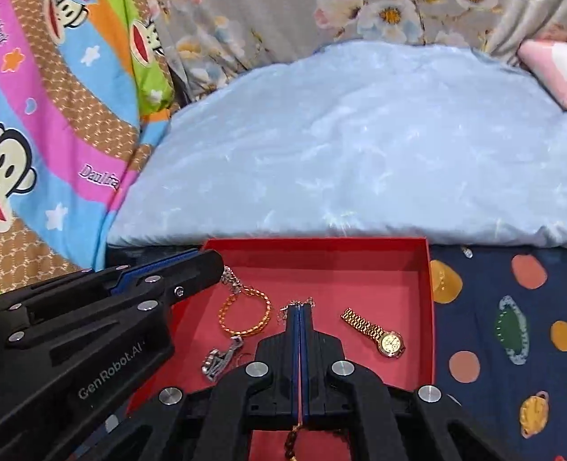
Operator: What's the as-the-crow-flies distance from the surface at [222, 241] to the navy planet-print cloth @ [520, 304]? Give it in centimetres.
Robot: 33.0 centimetres
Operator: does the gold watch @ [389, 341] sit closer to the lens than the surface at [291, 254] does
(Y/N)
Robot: Y
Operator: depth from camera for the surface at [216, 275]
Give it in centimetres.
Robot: 14.3 centimetres
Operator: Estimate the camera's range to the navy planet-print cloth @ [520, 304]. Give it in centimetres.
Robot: 19.0 centimetres
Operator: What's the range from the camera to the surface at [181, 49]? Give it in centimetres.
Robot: 87.2 centimetres
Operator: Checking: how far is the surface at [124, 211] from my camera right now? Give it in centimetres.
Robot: 47.1 centimetres
